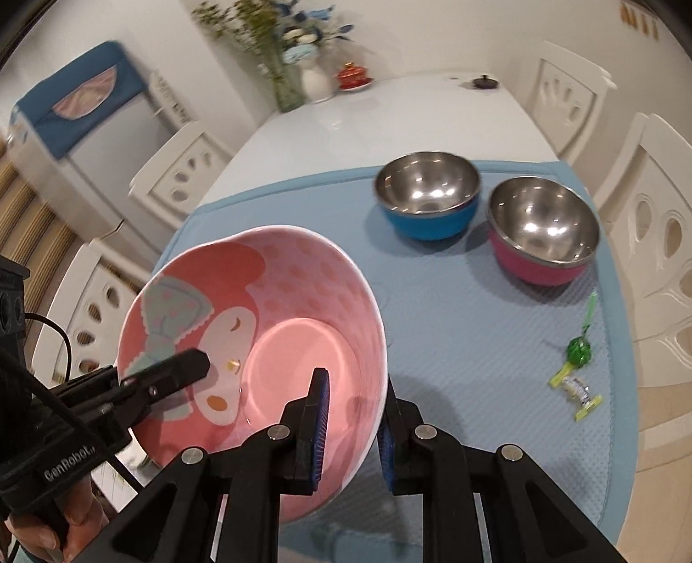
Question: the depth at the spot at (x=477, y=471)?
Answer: 57 millimeters.

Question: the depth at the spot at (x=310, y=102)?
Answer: 739 millimeters.

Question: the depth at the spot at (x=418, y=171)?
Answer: 284 millimeters.

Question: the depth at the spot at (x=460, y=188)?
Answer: 260 millimeters.

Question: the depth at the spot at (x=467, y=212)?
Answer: 234 millimeters.

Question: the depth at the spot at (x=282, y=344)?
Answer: 155 millimeters.

